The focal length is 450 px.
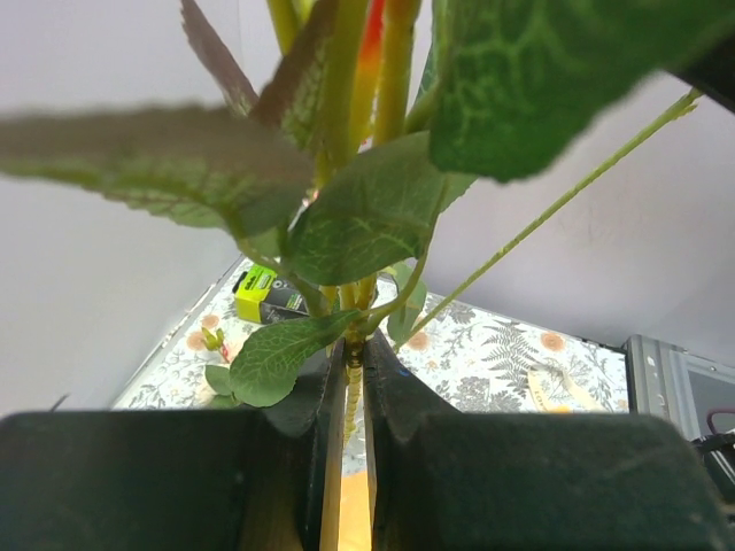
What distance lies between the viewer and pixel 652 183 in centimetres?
61.1

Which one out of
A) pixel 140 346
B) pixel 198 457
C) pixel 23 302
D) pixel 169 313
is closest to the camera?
pixel 198 457

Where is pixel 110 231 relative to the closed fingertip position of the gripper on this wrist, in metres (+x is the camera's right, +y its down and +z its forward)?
(-0.307, -0.078, 0.407)

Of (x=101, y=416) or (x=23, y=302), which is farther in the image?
(x=23, y=302)

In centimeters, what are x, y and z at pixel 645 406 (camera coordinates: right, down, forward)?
(45.2, 20.0, 70.0)

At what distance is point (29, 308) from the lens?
47.6 centimetres

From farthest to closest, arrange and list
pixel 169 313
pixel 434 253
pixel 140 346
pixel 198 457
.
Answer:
1. pixel 434 253
2. pixel 169 313
3. pixel 140 346
4. pixel 198 457

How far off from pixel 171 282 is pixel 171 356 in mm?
115

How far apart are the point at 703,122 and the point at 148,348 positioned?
0.812m

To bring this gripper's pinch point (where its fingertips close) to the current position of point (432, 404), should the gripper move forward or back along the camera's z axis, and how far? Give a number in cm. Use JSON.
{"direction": "back", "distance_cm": 6.8}

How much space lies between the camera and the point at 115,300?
59.8 centimetres

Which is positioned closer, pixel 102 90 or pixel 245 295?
pixel 102 90

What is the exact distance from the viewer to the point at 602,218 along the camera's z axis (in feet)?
2.209

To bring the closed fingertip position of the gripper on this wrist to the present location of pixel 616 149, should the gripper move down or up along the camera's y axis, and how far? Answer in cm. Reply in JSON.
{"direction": "up", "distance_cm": 19.3}

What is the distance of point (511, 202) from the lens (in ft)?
2.315

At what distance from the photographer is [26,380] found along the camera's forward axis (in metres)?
0.497

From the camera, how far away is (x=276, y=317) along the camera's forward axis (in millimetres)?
731

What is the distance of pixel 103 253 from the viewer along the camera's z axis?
555mm

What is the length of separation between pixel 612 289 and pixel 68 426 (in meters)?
0.847

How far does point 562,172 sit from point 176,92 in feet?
1.796

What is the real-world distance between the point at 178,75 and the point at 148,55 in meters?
0.057

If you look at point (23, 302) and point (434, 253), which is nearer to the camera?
point (23, 302)

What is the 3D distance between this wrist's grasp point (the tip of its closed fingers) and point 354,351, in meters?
0.030

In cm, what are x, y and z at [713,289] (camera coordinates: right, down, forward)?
(55.3, 1.6, 69.3)

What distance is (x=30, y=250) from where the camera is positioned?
1.502 ft

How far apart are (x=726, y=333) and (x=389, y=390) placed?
2.913ft

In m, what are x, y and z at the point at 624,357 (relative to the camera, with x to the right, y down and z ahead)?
(0.459, 0.134, 0.770)
